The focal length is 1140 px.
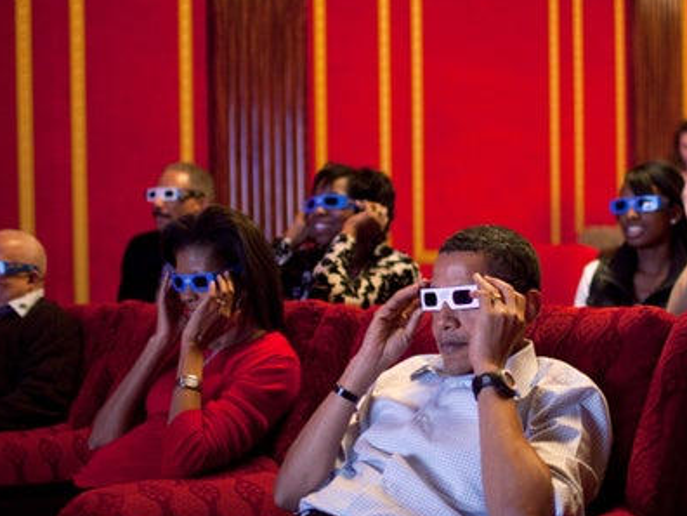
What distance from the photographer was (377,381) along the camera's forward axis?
2.02m

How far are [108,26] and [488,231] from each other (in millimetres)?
2669

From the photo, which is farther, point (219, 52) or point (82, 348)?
point (219, 52)

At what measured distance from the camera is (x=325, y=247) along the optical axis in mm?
3769

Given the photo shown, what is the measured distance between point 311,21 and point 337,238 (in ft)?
4.83

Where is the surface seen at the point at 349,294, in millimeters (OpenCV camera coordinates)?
(19, 109, 3397)

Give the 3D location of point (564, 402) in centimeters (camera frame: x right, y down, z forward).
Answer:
(35, 23, 178)

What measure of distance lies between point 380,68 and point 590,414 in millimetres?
3414

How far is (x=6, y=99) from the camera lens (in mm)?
3995

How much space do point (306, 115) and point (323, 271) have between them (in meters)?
1.36

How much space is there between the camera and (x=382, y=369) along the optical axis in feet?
6.63

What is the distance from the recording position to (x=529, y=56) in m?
5.74

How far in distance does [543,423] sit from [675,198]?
1705 mm

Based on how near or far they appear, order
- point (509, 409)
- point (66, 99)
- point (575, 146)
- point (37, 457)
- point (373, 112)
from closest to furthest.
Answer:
point (509, 409), point (37, 457), point (66, 99), point (373, 112), point (575, 146)

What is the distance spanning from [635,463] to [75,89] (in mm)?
2891

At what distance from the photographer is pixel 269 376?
232 cm

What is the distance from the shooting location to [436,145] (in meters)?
5.29

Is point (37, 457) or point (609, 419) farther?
point (37, 457)

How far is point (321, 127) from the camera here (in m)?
4.80

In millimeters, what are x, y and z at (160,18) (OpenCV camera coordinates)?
(-672, -885, 4347)

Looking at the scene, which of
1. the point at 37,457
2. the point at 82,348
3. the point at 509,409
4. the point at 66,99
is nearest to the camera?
the point at 509,409

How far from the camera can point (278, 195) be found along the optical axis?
4590 mm
